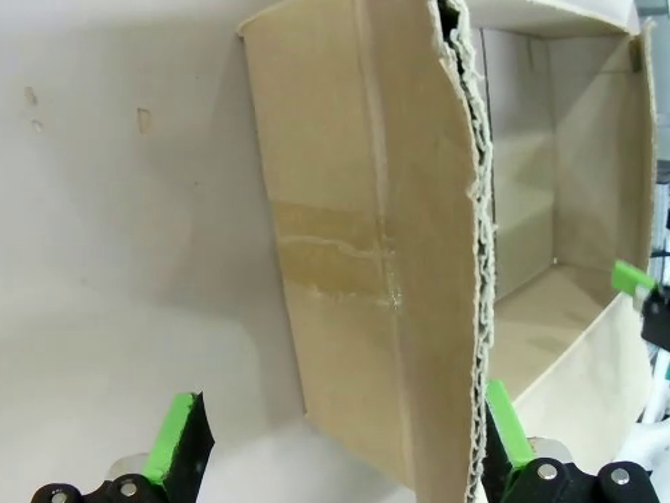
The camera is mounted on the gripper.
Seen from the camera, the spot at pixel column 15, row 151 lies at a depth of 18 centimetres.
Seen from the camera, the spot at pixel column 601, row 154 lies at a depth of 42 centimetres.
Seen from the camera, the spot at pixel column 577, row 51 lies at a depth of 40 centimetres.
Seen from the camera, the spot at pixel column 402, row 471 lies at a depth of 23 centimetres.
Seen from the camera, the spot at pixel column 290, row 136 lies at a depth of 23 centimetres.
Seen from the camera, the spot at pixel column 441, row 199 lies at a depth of 10 centimetres.
